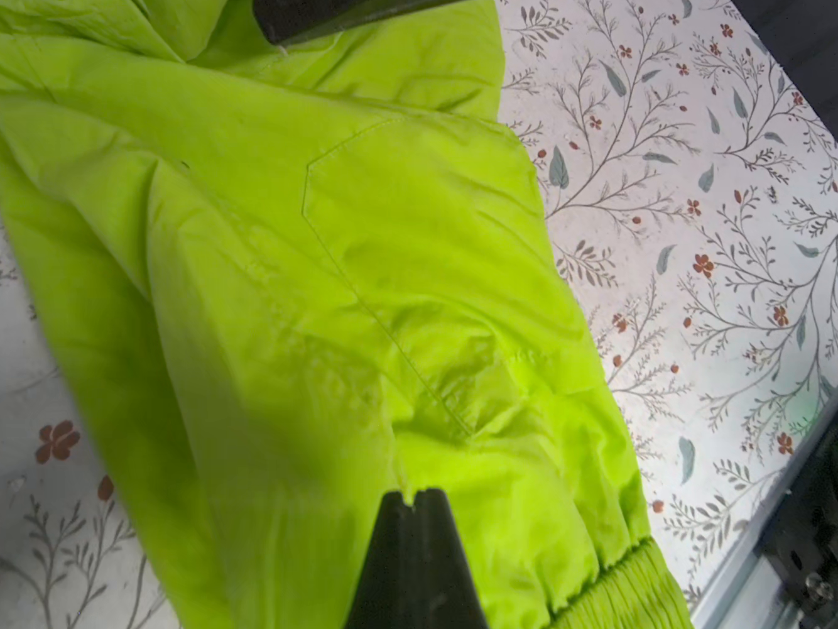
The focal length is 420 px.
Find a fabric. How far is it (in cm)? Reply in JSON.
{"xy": [360, 247], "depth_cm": 21.1}
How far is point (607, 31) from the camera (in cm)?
36.9
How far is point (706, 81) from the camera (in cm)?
38.9
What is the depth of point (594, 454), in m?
0.222
